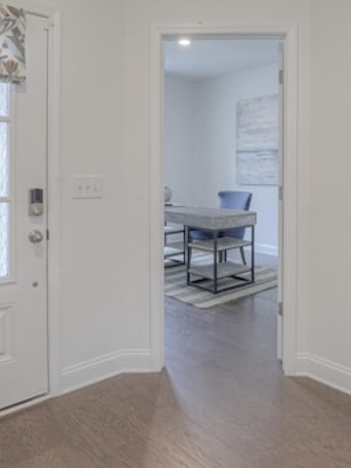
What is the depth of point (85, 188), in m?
2.322
